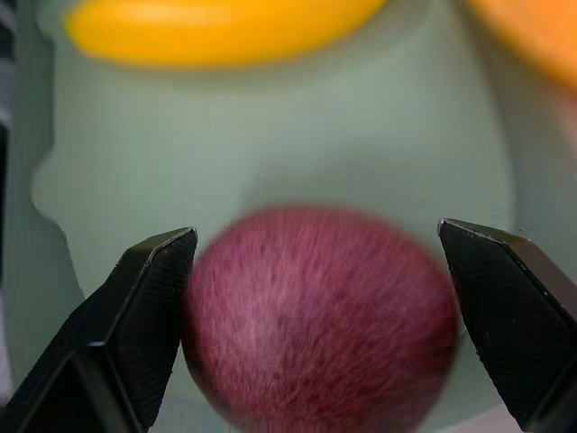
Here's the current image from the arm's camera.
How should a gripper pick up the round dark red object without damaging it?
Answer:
Grip its sides gently
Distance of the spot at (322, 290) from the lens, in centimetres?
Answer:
7.2 centimetres
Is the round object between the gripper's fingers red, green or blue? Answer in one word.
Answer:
Red
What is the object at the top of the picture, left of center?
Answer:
A long, smooth yellow-orange object
